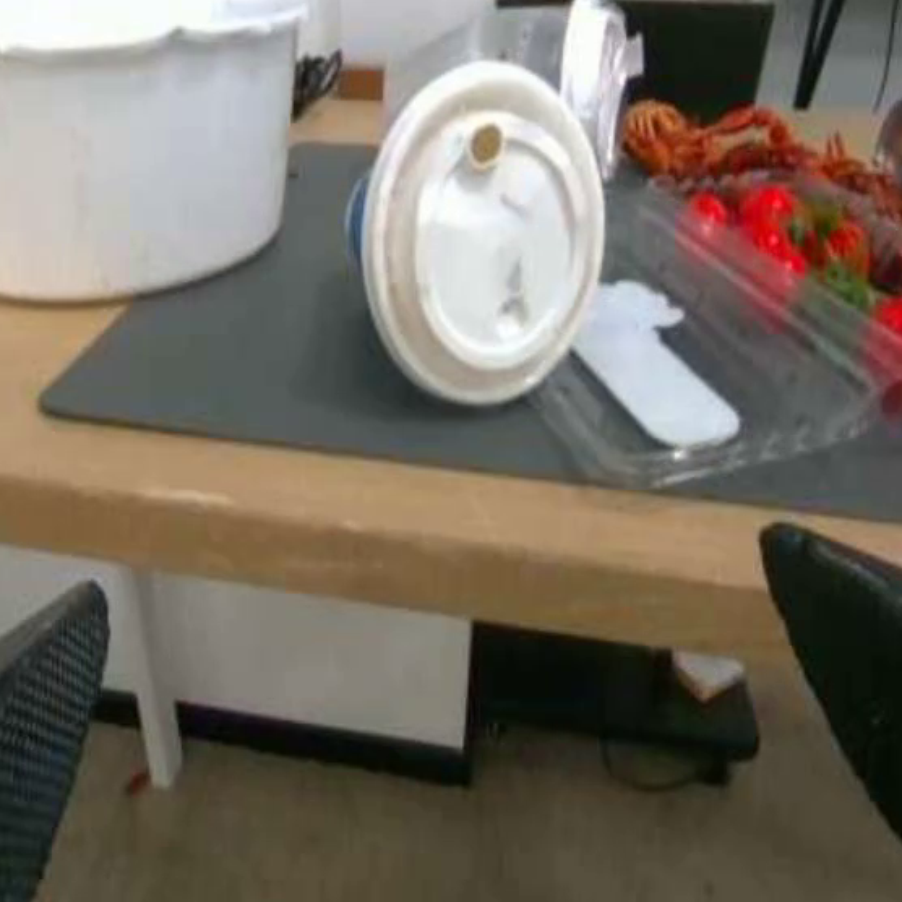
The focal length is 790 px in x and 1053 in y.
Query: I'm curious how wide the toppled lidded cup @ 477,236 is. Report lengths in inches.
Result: 3.4 inches
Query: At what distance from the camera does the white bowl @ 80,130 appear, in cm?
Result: 33.6 centimeters
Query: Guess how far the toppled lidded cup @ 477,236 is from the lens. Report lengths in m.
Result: 0.268 meters
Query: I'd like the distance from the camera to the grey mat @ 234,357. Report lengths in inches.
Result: 13.2 inches
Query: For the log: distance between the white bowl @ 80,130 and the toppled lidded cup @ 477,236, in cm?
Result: 18.1 centimeters
